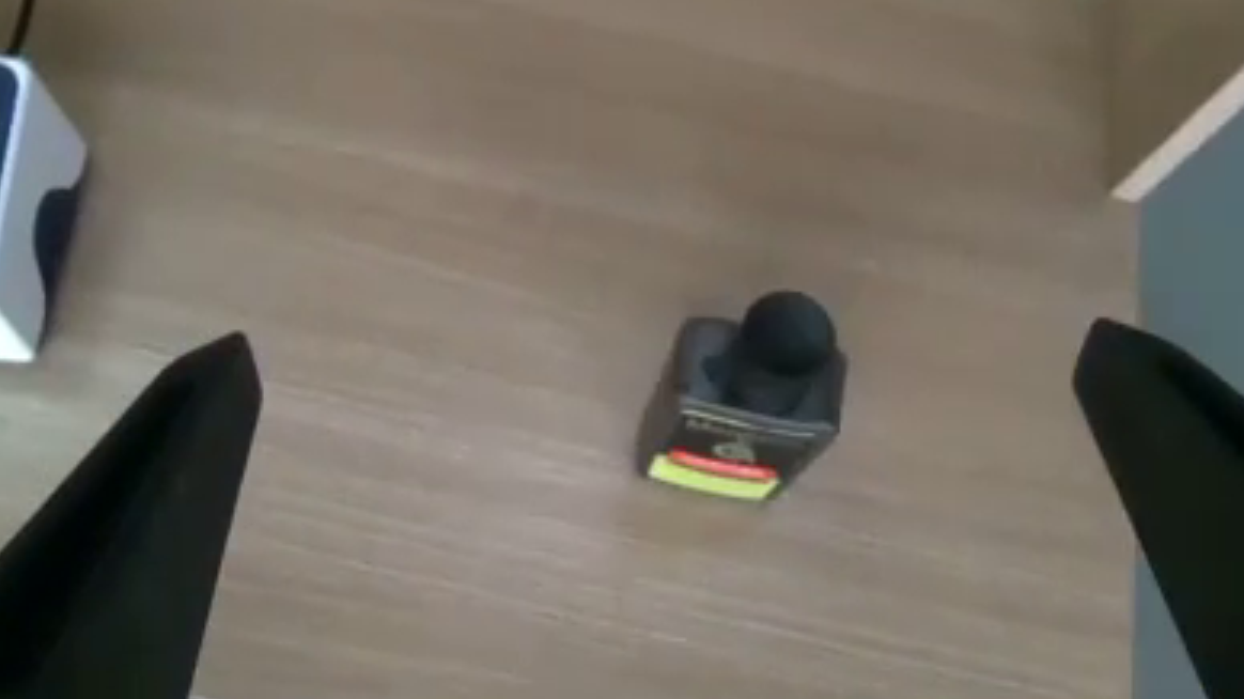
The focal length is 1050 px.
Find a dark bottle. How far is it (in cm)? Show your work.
Position in the image: (745, 412)
Opposite edges: (664, 373), (843, 413)
Apparent span = sqrt((843 - 664)^2 + (413 - 373)^2) = 183 px
Physical span: about 6.6 cm
Distance from the camera = focal length * physical span / apparent span = 1050 * 6.6 / 183 = 37.9 cm
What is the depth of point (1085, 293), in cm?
53.2
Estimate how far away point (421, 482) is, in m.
0.455
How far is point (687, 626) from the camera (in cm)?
44.5
